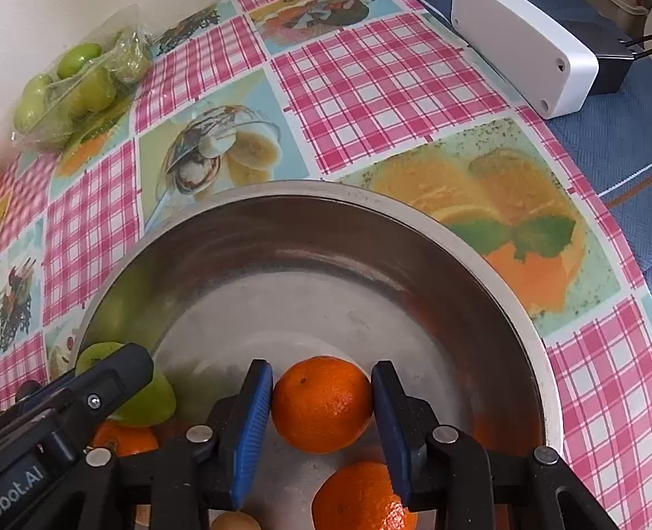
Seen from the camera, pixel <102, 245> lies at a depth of 21.4 centimeters.
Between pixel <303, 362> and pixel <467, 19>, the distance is 24.5 centimeters.
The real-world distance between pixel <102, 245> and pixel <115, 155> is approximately 8.5 centimeters.
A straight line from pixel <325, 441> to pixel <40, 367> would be 24.8 centimeters long.
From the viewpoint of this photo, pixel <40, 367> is 19.6 centimeters away.
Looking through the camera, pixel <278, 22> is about 25.2 centimeters away.
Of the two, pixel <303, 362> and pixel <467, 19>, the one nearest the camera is pixel <303, 362>.
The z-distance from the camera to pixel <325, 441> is 10.6 centimeters.
